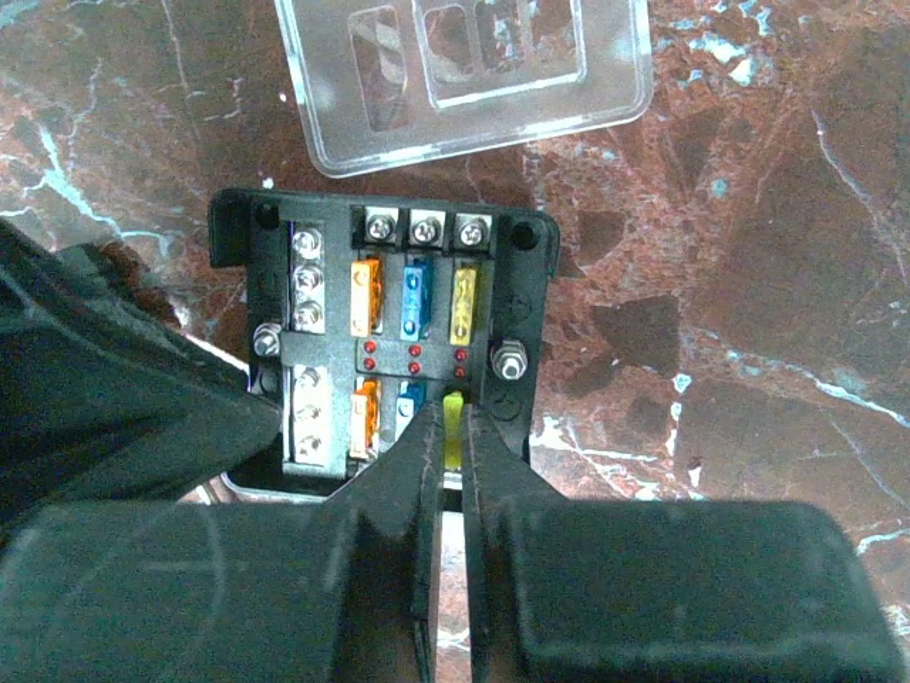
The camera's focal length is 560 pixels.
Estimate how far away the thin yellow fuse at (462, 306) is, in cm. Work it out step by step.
Actual span ≈ 2.0 cm
Edge pixels: (460, 345), (465, 268)
Apparent span = √((465 - 460)² + (345 - 268)²) = 77 px
Depth = focal length × actual span / apparent span = 560 × 2.0 / 77 = 14.5 cm
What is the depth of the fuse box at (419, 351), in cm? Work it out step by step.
Actual span ≈ 8.1 cm
Edge pixels: (249, 342), (537, 358)
Apparent span = √((537 - 249)² + (358 - 342)²) = 288 px
Depth = focal length × actual span / apparent span = 560 × 8.1 / 288 = 15.8 cm
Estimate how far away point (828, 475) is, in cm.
17.7
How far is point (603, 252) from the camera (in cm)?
16.5
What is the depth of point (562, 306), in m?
0.170
